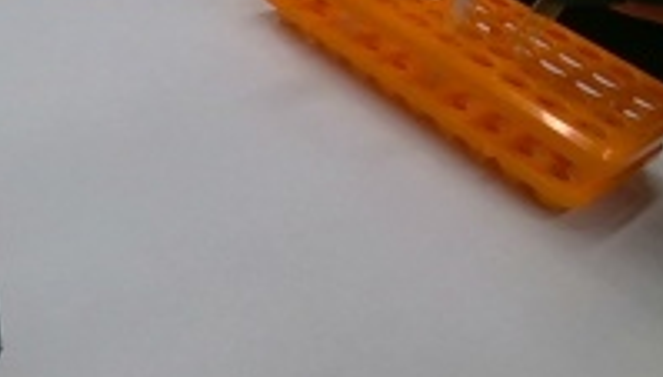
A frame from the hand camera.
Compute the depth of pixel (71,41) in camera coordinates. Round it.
38 cm.
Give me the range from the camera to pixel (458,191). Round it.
38 cm.
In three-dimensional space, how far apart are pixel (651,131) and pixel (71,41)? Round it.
31 cm.
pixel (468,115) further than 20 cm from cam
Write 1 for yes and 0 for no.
1
